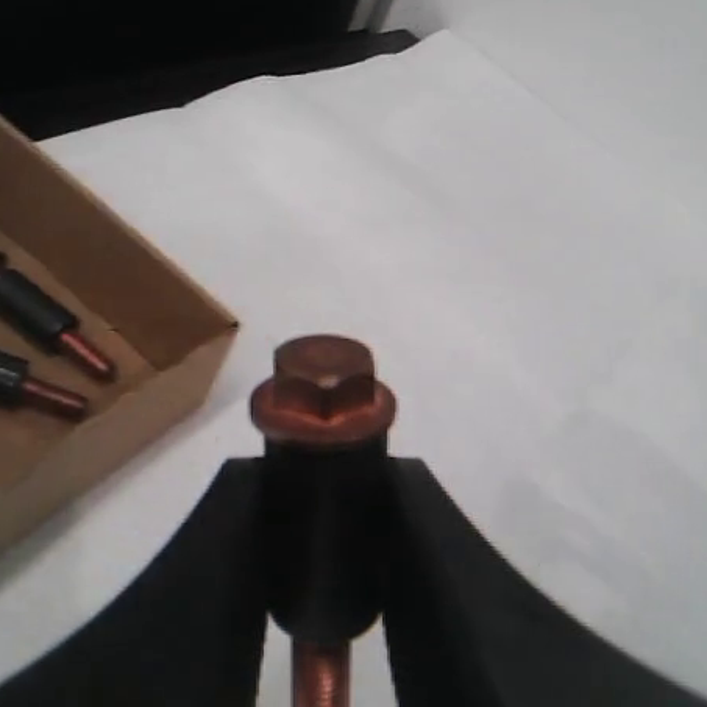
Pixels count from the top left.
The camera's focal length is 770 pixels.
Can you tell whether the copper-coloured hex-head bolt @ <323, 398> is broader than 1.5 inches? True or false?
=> false
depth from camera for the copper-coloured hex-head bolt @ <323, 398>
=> 3.9 inches
